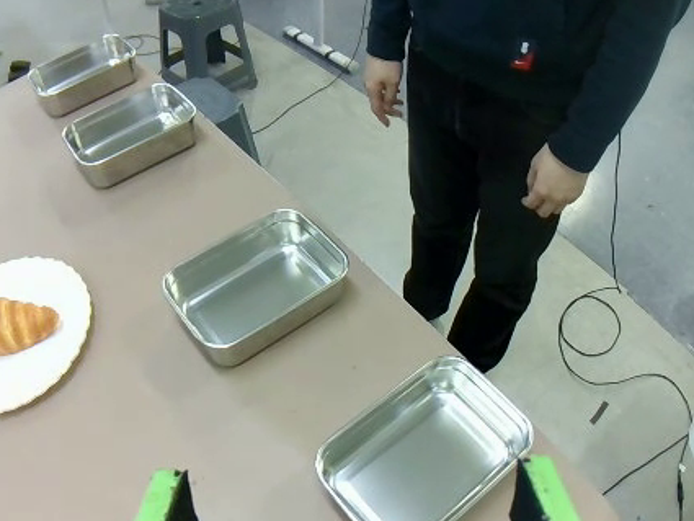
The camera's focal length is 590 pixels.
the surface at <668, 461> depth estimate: 143.1 centimeters
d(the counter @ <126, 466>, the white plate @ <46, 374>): 14.7 centimeters
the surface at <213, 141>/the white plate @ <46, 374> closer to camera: The white plate @ <46, 374>
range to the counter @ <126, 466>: 53.5 centimeters
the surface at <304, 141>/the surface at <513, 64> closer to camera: The surface at <513, 64>
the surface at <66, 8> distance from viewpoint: 311.5 centimeters
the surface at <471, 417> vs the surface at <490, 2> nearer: The surface at <471, 417>
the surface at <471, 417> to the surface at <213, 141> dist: 54.8 centimeters
